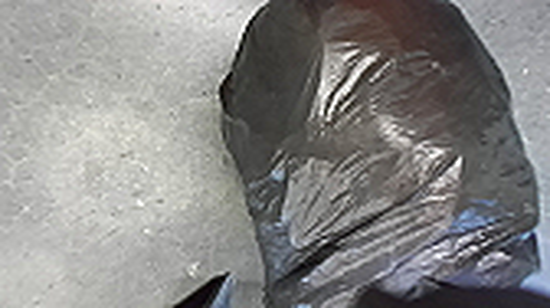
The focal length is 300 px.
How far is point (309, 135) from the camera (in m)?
0.203
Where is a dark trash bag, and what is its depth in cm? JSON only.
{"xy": [374, 139], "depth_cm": 19.5}
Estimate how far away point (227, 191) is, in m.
0.391
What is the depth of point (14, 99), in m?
0.320
